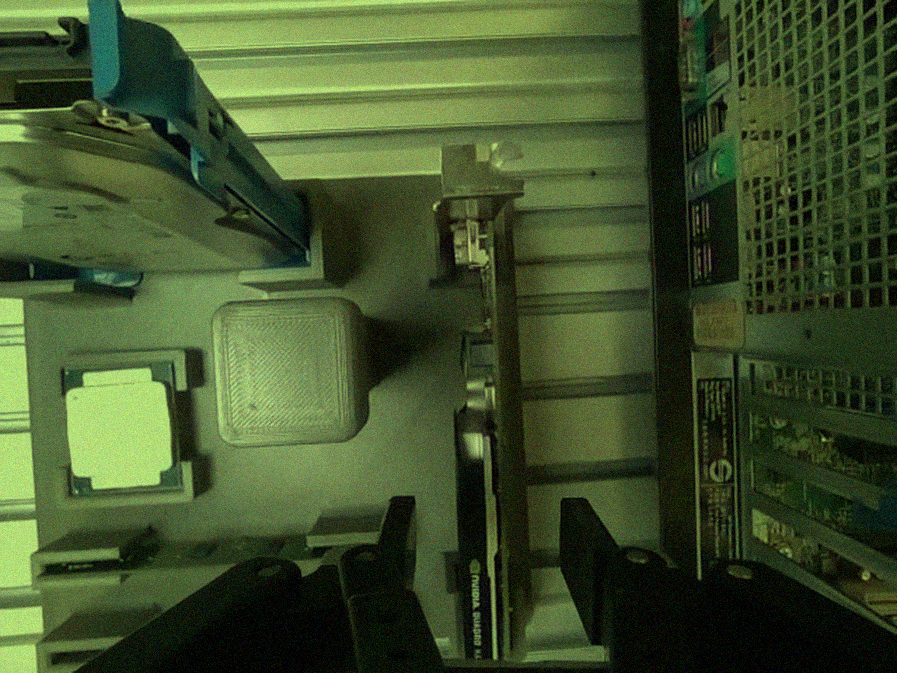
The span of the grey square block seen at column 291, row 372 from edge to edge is 2.9 cm.
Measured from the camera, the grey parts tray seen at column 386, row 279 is 24.5 cm away.
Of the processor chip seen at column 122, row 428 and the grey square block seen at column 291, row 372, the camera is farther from the processor chip.
